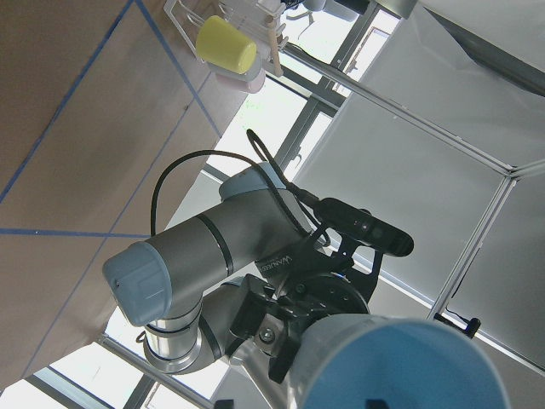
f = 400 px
How wide does the yellow cup located at (222, 46) measure?
1. 6.7cm
2. 2.4cm
3. 4.0cm

1.

Report the longest visible dimension of the yellow cup located at (222, 46).
1. 39.9cm
2. 25.3cm
3. 16.1cm
4. 10.2cm

4.

Find the depth of the yellow cup located at (222, 46).
1. 25.1cm
2. 40.5cm
3. 65.4cm
4. 105.6cm

3.

